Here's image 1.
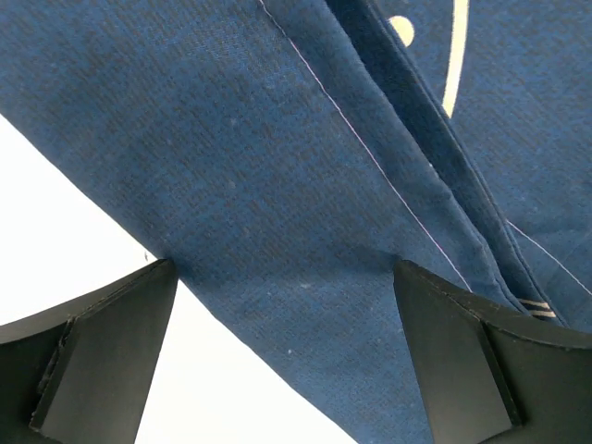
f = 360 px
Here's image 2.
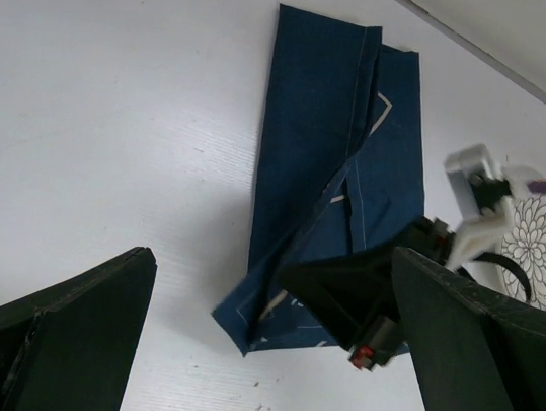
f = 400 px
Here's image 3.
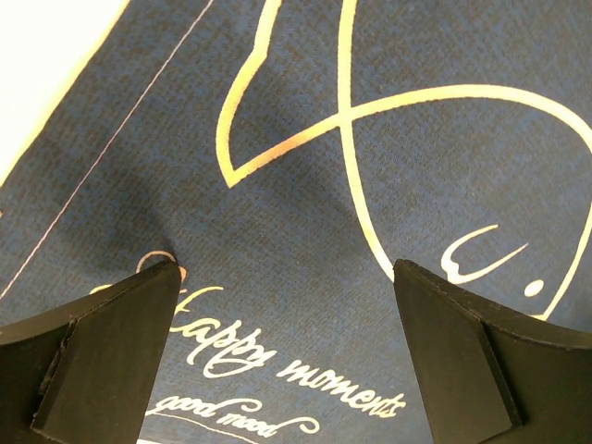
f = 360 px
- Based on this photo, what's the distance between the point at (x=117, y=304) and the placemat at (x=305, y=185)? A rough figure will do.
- They're about 8 cm apart.
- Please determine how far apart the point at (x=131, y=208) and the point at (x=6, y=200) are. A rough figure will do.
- The distance is about 4 cm.
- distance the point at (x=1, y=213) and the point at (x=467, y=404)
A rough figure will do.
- They're about 16 cm apart.
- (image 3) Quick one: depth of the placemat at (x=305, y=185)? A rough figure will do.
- I'd say 15 cm.
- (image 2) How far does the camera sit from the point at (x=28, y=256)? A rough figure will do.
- Somewhere near 34 cm.
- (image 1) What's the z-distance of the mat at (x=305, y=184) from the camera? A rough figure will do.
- Close to 14 cm.
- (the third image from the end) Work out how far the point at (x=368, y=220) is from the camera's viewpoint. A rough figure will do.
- Roughly 14 cm from the viewpoint.
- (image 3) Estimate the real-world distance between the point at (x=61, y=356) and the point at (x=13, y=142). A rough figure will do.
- Estimated: 8 cm.
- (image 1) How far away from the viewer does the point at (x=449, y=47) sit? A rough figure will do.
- 13 cm.
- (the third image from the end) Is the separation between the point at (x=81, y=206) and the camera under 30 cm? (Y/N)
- Y.
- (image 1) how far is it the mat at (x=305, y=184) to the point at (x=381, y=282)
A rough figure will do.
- Looks like 6 cm.
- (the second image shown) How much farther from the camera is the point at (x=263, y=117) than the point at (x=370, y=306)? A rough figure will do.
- 15 cm more distance.
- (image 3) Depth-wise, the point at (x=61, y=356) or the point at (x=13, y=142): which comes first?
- The point at (x=61, y=356) is closest.
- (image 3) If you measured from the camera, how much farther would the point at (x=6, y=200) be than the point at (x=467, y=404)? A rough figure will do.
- By about 4 cm.
